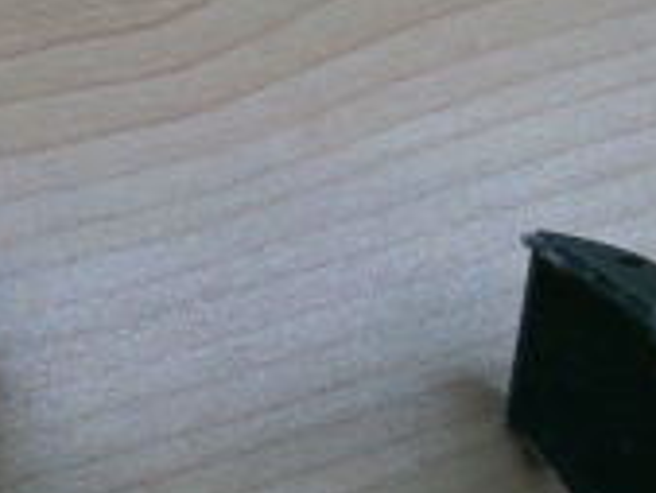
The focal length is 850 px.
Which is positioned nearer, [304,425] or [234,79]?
[304,425]

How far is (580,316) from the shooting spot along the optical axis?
3.45 inches

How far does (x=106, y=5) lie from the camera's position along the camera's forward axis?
0.447 ft

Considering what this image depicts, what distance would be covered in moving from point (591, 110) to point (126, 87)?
0.07 m

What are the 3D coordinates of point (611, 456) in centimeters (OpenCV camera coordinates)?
(2.5, 1.9, 8.5)

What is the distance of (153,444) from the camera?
10.5 centimetres

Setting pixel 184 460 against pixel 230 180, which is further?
pixel 230 180

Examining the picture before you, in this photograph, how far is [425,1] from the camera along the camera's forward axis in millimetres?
149

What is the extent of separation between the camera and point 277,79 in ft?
0.44

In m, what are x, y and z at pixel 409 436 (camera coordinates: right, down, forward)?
(0.010, 0.024, 0.112)

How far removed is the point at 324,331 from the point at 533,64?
0.06 m

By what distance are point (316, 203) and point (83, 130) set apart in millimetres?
37

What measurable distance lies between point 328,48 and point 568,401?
0.239ft

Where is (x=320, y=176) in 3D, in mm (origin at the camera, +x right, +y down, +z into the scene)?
(-2, -10, 128)

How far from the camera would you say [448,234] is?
12.8 cm

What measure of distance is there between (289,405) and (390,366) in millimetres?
15

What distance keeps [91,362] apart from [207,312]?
0.02m

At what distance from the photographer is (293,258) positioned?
121 mm

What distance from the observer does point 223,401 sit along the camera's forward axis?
0.11 meters

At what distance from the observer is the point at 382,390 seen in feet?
0.38

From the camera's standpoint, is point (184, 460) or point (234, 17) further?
point (234, 17)
